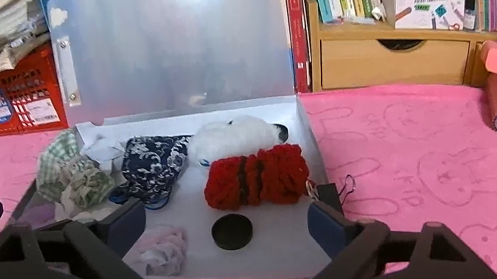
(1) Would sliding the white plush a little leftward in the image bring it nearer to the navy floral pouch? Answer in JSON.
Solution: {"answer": "yes"}
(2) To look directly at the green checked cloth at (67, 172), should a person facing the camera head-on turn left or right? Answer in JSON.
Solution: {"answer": "right"}
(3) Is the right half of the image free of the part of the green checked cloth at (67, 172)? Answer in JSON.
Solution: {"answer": "yes"}
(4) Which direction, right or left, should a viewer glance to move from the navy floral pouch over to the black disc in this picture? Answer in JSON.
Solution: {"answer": "right"}
